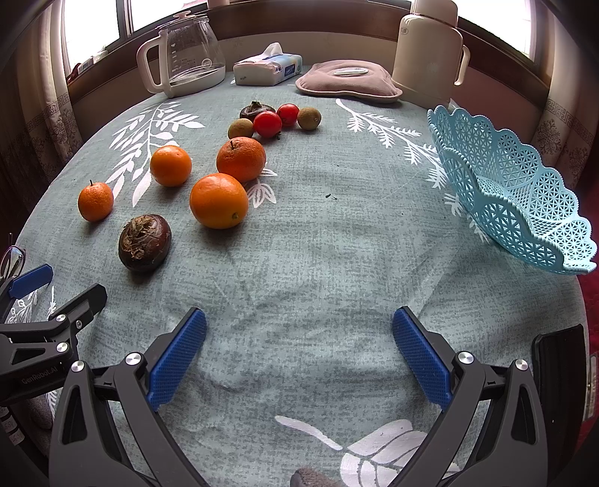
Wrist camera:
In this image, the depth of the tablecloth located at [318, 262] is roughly one hundred thirty-four millimetres.
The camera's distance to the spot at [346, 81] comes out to two hundred eighty-three millimetres.
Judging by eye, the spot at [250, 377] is ninety-five millimetres from the camera.
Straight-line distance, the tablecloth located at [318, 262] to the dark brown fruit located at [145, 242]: one hundred seven millimetres.
